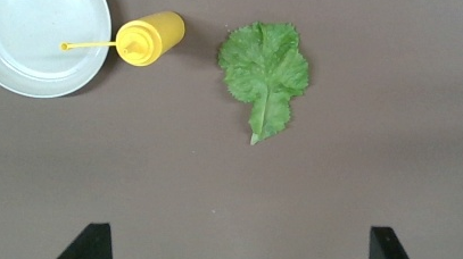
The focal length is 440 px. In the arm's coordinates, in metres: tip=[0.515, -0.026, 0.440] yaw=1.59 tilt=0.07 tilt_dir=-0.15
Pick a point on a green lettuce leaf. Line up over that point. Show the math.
Green lettuce leaf: at (265, 66)
Spot straight below the gripper: (265, 61)
Error right in the picture ~ 0.000 m
Error up in the picture ~ -0.006 m
Picture right, in the arm's axes = (cos(yaw), sin(yaw)) = (cos(1.59), sin(1.59)) = (-0.019, 1.000)
Picture up, in the arm's axes = (-sin(yaw), cos(yaw)) = (-1.000, -0.019)
Move = error right * picture right + error up * picture up = 0.000 * (-0.019, 1.000) + (-0.006) * (-1.000, -0.019) = (0.006, 0.000) m
New position = tip + move = (0.515, -0.026) + (0.006, 0.000) = (0.521, -0.026) m
Length of the move = sqrt(0.006**2 + 0.000**2) = 0.006 m
Lined up before moving (within 0.02 m)? 0.006 < 0.02, so yes
